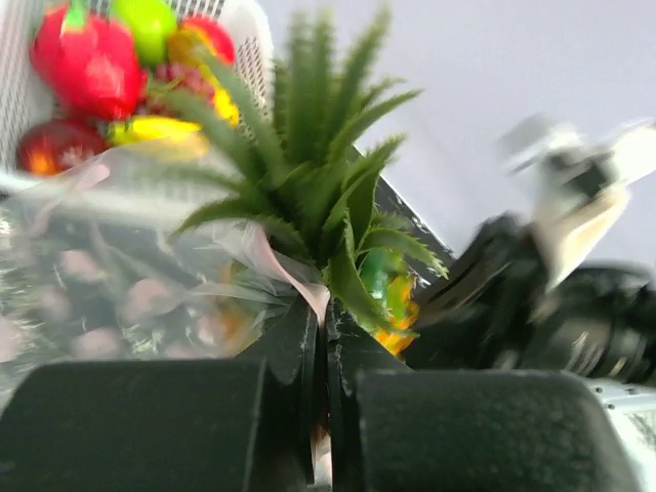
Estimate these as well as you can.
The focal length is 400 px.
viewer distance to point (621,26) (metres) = 0.48
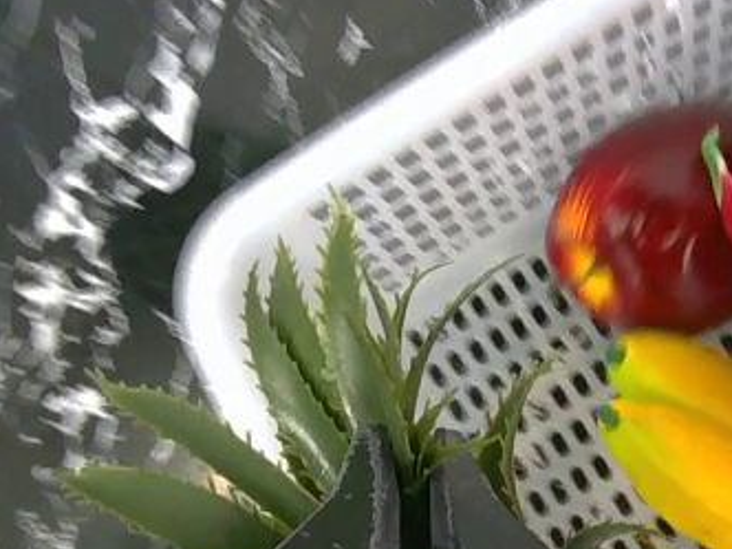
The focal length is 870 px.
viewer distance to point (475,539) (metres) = 0.09
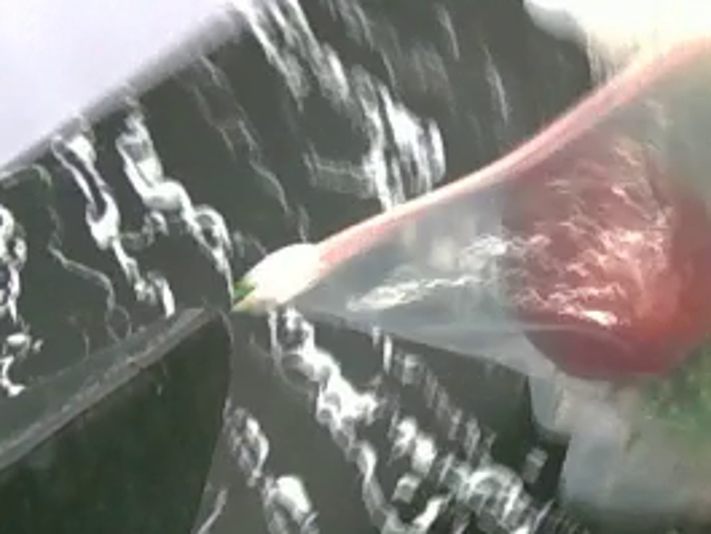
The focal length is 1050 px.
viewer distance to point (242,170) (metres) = 0.70
